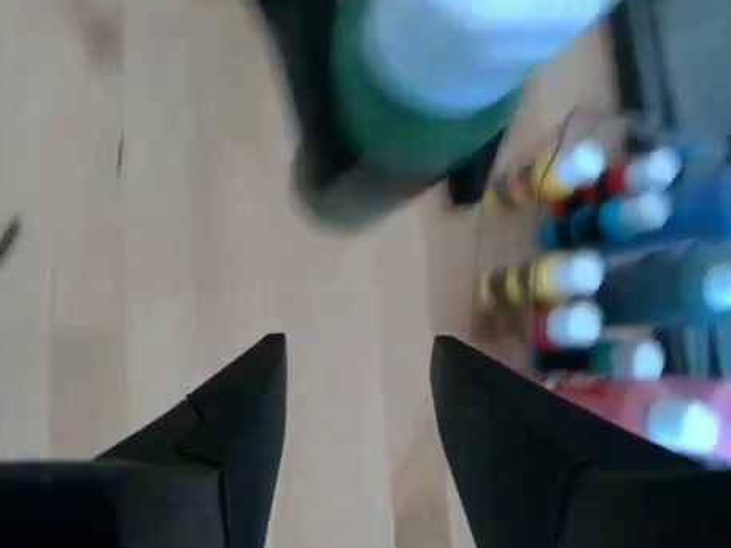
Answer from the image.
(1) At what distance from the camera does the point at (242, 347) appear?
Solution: Somewhere near 368 millimeters.
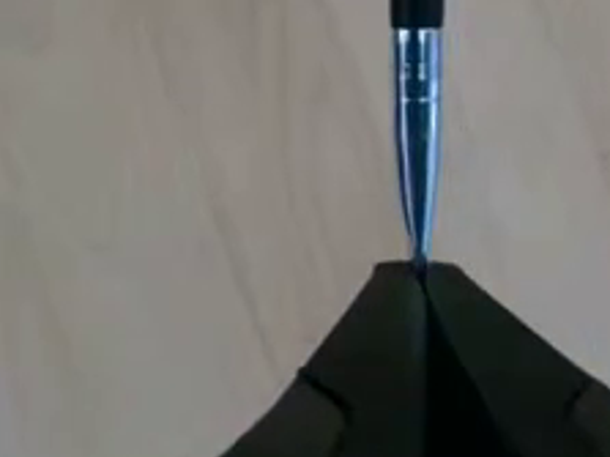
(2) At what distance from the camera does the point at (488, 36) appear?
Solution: Somewhere near 219 millimeters.
